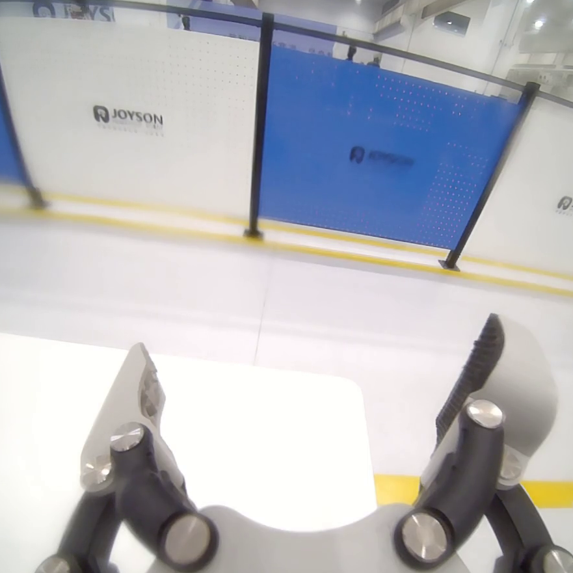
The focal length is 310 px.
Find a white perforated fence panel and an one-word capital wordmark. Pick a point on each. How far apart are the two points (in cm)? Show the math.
White perforated fence panel: at (126, 164), depth: about 190.5 cm
One-word capital wordmark: at (129, 118), depth: about 173.6 cm
Offset across the image: about 21.8 cm
Depth offset = 190.5 - 173.6 = 16.9 cm
Distance = sqrt(offset across the image^2 + depth offset^2) = sqrt(21.8^2 + 16.9^2) = 27.6 cm
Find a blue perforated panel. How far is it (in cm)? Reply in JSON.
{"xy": [382, 102], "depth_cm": 168.6}
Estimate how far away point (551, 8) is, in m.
1.497
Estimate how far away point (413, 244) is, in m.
2.246
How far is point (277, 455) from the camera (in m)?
0.387
